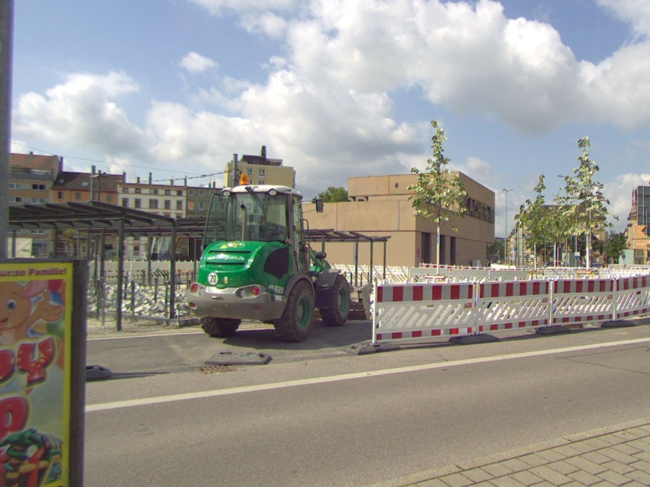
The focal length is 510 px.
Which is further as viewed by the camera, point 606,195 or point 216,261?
point 606,195

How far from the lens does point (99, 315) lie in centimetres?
1218

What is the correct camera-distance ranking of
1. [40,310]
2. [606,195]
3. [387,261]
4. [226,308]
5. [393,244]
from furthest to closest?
[393,244] → [387,261] → [606,195] → [226,308] → [40,310]

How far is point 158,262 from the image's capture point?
25.6 m

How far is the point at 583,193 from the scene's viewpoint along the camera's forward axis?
18.9m

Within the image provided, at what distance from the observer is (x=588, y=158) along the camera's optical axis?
60.3 ft

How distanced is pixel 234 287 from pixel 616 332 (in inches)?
285

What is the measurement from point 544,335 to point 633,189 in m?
26.5

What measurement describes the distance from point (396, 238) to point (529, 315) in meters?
18.9

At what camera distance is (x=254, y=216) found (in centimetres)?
937

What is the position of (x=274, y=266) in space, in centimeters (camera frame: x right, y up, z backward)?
(-86, -38, -896)

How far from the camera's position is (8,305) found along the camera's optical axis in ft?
20.8

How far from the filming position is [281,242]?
9.18 m

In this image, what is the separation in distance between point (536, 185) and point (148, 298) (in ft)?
60.8

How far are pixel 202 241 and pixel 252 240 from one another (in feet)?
3.49

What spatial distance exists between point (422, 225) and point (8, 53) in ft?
95.8

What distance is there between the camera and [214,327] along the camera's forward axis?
9.53m

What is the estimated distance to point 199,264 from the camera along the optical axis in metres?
8.64

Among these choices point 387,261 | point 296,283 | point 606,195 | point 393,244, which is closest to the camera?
point 296,283

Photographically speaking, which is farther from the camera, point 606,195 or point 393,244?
point 393,244

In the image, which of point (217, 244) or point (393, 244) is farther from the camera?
point (393, 244)

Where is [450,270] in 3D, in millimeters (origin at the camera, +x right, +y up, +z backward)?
(6374, -1337, -25418)

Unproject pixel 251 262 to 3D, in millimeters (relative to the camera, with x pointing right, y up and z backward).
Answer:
(-1171, -306, -8440)
